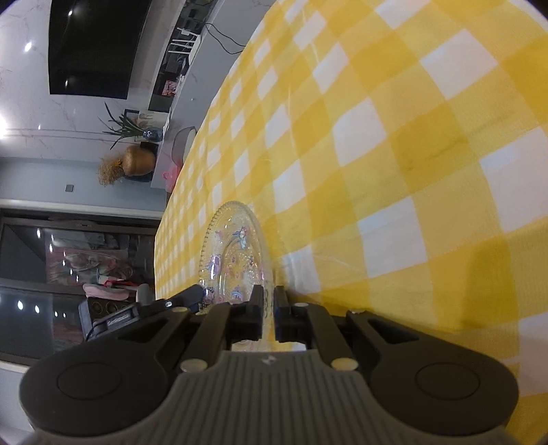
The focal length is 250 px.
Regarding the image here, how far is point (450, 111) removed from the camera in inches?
2.91

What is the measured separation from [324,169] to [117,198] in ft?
9.703

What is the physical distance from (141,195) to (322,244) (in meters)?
2.965

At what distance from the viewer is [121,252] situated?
2.821 meters

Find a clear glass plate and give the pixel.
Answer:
[236,253]

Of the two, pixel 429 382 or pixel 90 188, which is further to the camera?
pixel 90 188

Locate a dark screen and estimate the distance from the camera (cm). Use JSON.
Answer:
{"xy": [92, 48], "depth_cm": 105.3}

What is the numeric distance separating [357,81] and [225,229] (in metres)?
0.140

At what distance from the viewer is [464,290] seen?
2.73 inches

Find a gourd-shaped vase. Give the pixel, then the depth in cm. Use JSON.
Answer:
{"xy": [137, 161], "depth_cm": 221.7}

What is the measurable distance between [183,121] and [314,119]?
6.278 ft

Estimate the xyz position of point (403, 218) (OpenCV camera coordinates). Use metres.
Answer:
(0.055, -0.005, 0.095)

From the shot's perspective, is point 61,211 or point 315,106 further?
point 61,211

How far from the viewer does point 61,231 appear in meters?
2.258

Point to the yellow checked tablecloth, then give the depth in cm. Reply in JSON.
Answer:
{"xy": [377, 171], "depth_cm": 10.8}

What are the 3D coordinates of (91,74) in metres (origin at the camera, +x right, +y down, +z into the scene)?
(-1.287, -1.120, 1.248)

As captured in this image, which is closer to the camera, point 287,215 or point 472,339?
point 472,339

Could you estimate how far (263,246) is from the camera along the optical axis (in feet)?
0.543

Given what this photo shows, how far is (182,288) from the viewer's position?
0.416 metres

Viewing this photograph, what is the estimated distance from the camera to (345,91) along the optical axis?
0.124 metres

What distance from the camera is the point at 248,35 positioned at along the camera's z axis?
3.782ft
